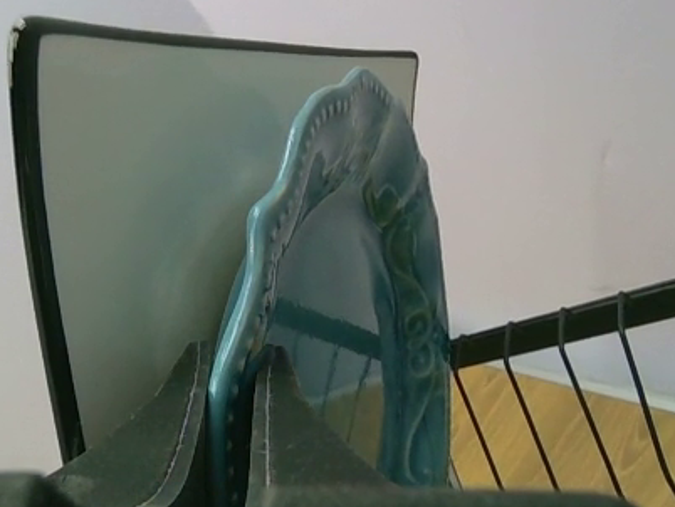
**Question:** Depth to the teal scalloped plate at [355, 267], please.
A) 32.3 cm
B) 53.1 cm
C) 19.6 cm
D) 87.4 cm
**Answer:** C

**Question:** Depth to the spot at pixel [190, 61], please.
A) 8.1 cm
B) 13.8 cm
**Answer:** B

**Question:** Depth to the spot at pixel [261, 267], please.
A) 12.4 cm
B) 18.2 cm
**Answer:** A

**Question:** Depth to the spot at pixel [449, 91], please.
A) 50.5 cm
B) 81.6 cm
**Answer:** A

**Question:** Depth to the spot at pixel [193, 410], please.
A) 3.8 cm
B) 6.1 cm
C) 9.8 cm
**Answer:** C

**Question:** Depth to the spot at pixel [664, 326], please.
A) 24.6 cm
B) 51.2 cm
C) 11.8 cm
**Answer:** B

